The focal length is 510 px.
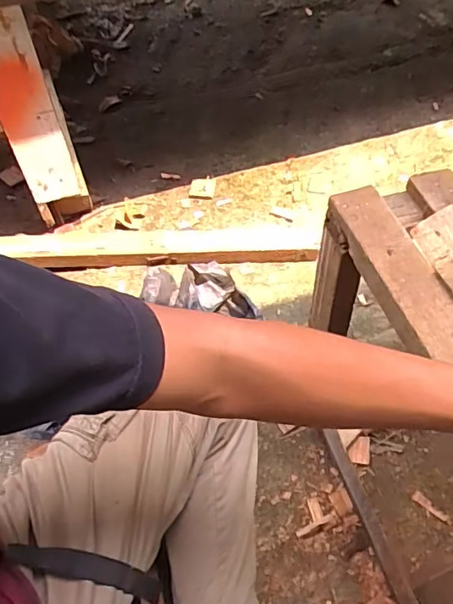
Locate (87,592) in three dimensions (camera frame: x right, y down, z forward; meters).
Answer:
(-0.134, 0.281, 0.485)

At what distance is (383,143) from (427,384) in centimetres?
111.1

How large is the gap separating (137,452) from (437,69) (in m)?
1.503

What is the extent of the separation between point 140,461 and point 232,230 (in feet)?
2.375

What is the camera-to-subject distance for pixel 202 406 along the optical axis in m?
0.354

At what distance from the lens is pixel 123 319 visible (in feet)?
0.996

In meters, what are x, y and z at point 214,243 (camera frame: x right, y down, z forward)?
(-0.028, -0.129, 1.152)

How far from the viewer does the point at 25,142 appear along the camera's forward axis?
3.304ft

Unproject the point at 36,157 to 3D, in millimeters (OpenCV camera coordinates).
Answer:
(-387, -294, 1042)

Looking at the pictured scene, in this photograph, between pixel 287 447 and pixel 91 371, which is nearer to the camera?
pixel 91 371

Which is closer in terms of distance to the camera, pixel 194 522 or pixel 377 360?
pixel 377 360

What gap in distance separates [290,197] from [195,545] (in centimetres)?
86.9

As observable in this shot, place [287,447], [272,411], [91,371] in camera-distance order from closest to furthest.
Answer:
[91,371] → [272,411] → [287,447]

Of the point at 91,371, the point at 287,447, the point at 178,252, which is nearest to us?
the point at 91,371

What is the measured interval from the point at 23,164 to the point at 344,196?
71.9cm

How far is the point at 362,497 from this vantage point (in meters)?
0.773

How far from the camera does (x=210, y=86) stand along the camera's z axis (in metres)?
1.553

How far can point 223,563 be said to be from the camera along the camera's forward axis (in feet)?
2.013

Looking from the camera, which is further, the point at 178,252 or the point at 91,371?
the point at 178,252

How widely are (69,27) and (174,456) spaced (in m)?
1.585

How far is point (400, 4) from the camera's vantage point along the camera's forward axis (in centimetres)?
178.1

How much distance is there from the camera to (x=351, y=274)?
2.136 ft

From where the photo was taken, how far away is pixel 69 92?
4.865ft
